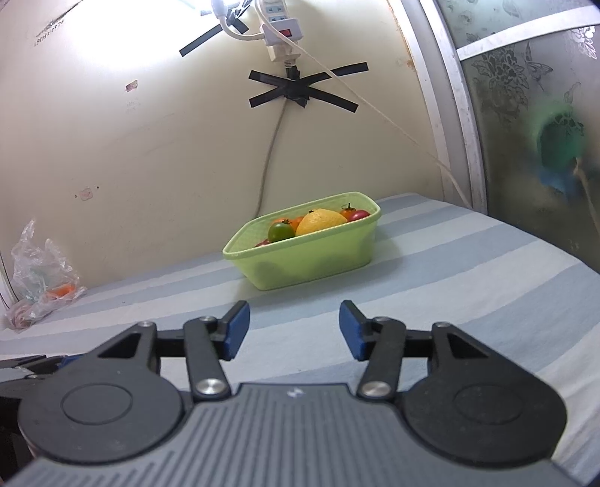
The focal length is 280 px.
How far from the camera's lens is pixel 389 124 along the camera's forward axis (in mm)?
499

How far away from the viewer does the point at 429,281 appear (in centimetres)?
22.3

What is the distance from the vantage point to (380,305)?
21.8cm

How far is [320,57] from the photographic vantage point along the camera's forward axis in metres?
0.454

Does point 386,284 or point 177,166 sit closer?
point 386,284

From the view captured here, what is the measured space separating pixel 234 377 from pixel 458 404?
0.571ft

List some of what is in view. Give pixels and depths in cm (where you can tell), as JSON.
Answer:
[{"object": "yellow lemon", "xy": [322, 221]}, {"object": "crumpled clear plastic bag", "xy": [41, 277]}, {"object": "green tomato", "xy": [281, 231], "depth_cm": 31.0}, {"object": "light green basket", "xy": [311, 258], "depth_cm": 27.9}]

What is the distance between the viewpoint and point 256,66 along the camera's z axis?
1.496 feet

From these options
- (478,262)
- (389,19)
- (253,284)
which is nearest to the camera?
(478,262)

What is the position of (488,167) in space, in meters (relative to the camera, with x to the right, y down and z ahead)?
(0.379, -0.141, 0.429)

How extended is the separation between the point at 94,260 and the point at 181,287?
36.6 centimetres

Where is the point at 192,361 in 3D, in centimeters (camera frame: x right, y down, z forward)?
(-2.7, 3.3, 6.7)

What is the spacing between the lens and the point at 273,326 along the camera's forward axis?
9.30 inches

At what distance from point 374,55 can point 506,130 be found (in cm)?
29.2

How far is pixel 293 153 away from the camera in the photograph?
513 mm

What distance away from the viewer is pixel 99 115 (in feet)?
1.521

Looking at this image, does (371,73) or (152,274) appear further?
(152,274)

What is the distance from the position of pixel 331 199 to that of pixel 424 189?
25.5 centimetres
